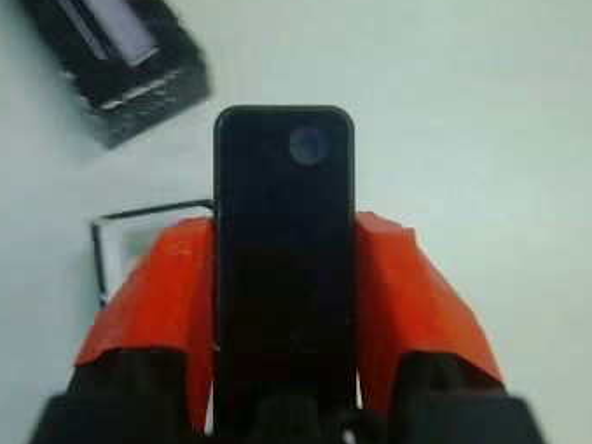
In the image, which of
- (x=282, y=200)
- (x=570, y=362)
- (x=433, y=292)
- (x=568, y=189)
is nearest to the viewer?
(x=433, y=292)

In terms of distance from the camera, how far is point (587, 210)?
0.786 feet

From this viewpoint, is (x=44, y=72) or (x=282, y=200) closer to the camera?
(x=282, y=200)

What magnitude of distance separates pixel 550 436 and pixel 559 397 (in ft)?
0.052

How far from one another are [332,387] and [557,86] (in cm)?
22.4

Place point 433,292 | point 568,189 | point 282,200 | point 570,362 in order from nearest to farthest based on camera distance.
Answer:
point 433,292 → point 282,200 → point 570,362 → point 568,189

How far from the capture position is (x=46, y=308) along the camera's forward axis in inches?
7.89

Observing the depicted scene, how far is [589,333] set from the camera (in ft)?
0.711

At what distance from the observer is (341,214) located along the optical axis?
109 mm

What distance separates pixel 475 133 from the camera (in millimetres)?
251

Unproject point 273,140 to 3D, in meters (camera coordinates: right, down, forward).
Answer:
(-0.005, -0.017, 0.109)

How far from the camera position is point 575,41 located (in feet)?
0.911

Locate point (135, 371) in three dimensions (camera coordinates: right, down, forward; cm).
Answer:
(-2.2, 2.1, 7.0)

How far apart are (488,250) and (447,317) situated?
0.521 feet

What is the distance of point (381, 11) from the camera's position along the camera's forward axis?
0.905 feet

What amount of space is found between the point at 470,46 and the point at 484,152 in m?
0.060

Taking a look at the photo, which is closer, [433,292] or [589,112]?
[433,292]

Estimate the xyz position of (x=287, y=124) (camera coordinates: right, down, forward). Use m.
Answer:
(-0.002, -0.020, 0.110)

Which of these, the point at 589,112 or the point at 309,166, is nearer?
the point at 309,166

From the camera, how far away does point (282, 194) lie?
0.109m

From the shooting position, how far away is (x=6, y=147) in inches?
8.94

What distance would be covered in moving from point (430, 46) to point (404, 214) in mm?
93
